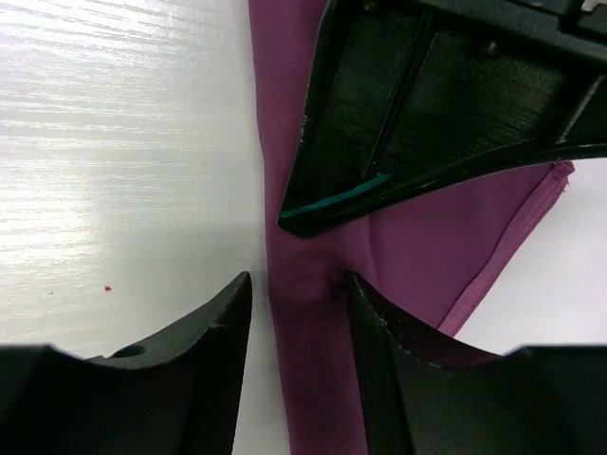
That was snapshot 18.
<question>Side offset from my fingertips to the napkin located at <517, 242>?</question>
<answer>12.1 cm to the right</answer>
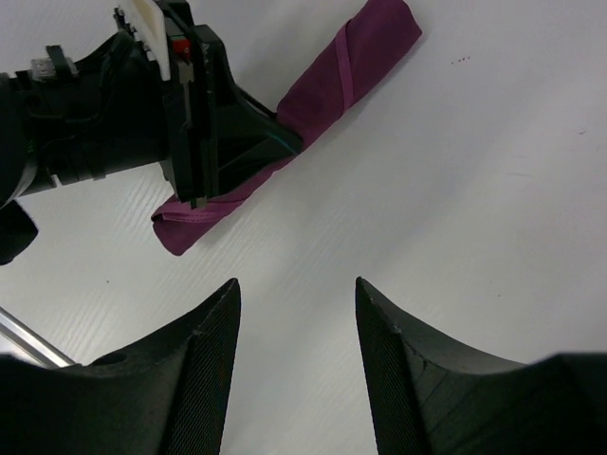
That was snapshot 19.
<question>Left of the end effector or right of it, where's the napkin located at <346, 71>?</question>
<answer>Right</answer>
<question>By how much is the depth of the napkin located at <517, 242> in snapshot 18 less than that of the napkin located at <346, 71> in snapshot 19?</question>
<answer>6.5 cm</answer>
